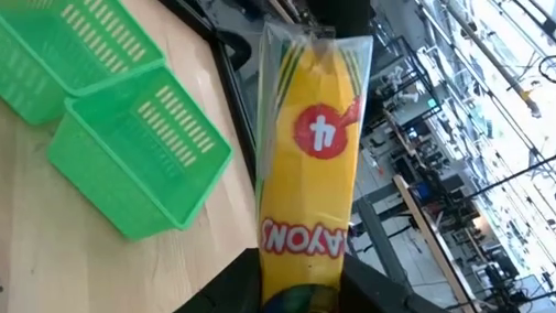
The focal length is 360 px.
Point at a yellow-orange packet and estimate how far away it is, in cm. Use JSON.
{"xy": [313, 67], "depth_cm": 7.3}
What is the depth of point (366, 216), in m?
2.67
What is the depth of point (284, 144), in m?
0.08
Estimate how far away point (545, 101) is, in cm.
344.5
